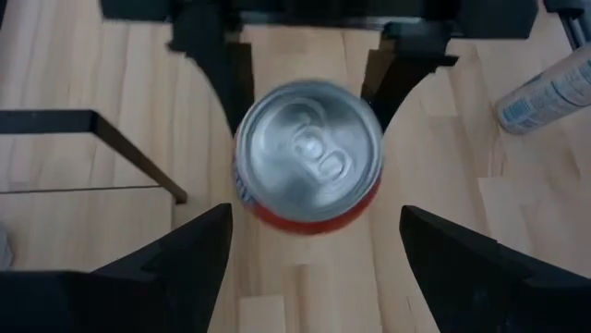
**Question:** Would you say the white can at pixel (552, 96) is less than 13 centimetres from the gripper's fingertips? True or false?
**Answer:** False

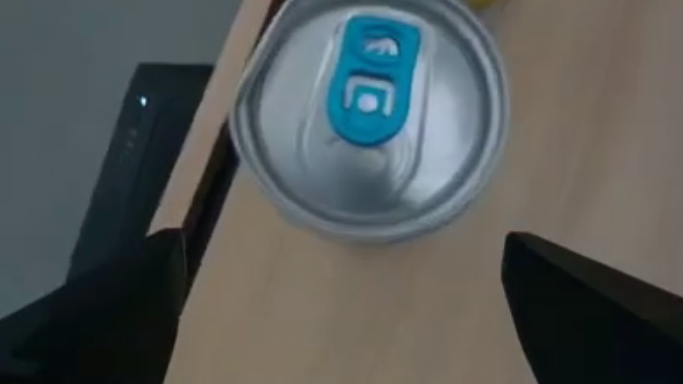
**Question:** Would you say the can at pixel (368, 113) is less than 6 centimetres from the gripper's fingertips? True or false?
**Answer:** True

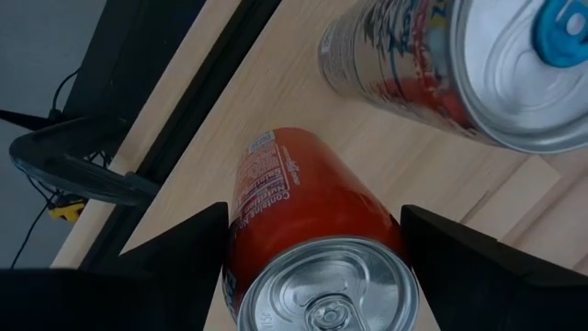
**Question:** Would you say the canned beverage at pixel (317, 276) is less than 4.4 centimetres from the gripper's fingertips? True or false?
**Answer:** True

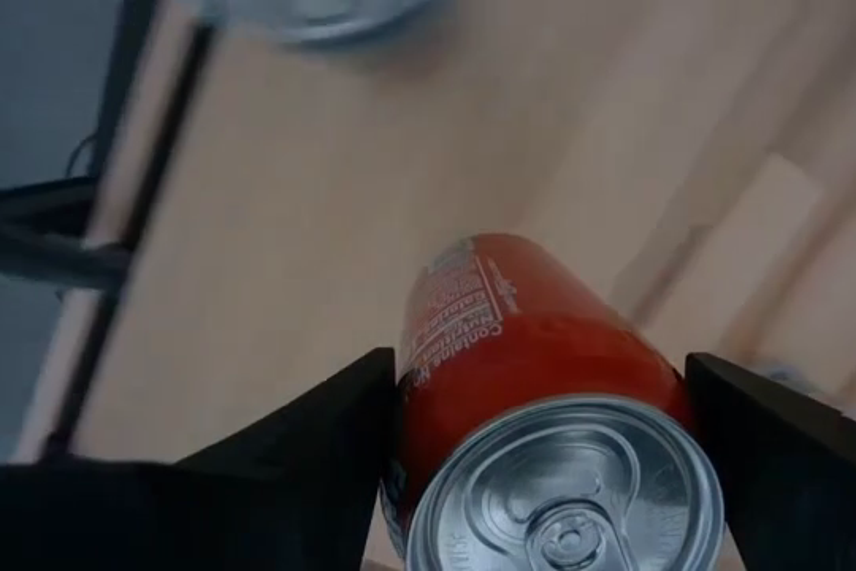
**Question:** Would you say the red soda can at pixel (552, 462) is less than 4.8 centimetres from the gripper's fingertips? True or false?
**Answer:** True

